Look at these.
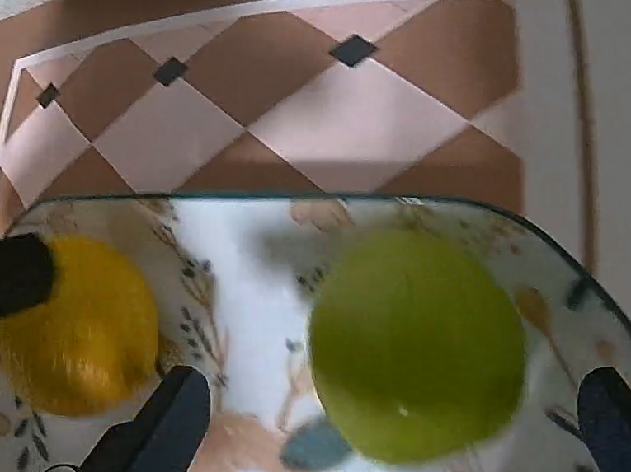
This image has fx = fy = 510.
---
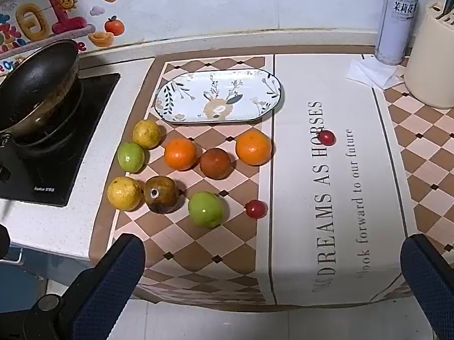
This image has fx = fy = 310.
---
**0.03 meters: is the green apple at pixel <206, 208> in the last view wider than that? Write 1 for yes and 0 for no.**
1

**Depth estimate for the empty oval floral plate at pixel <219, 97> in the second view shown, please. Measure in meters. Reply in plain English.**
Somewhere near 0.673 meters.

